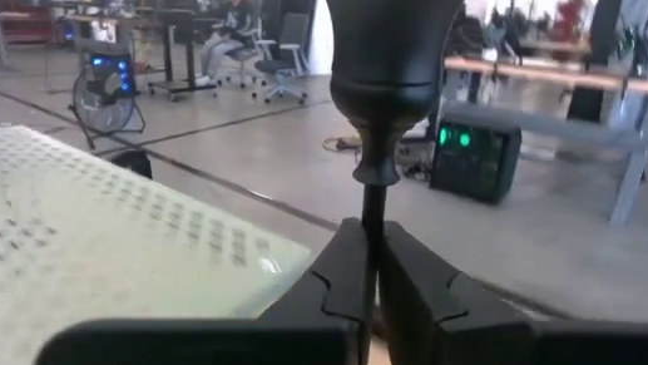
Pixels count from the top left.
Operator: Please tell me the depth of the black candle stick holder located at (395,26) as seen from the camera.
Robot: 8.1 cm
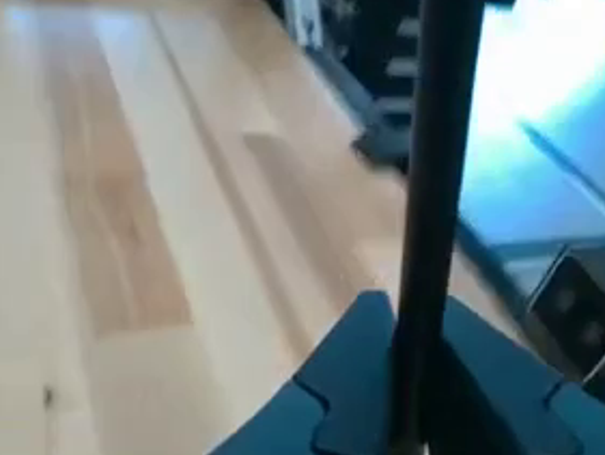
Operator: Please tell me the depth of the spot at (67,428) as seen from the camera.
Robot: 24.4 cm
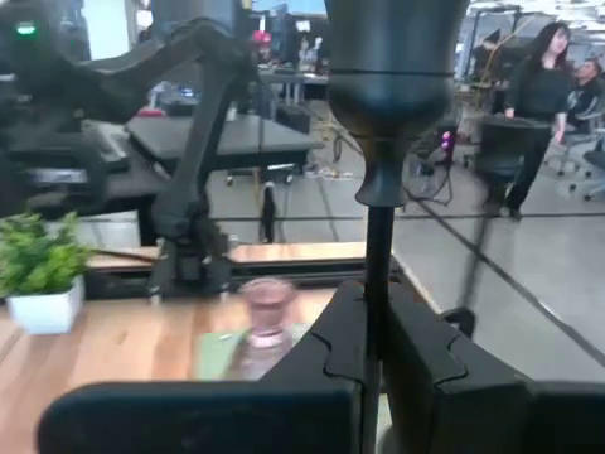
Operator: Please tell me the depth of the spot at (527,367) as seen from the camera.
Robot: 175.8 cm
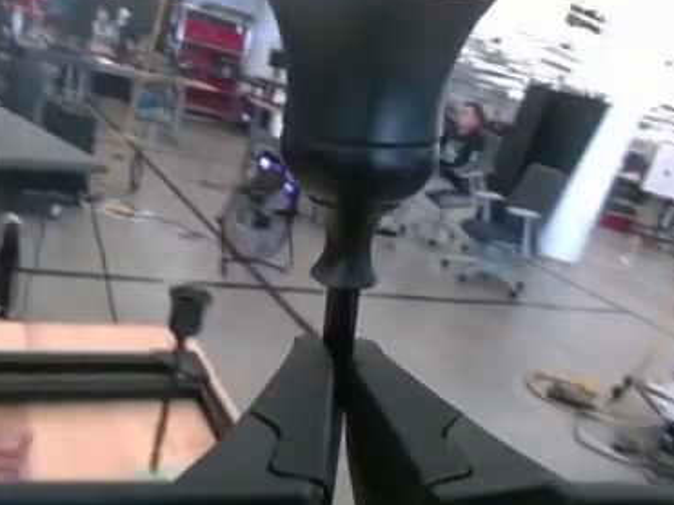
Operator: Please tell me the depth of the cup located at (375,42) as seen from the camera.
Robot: 8.4 cm
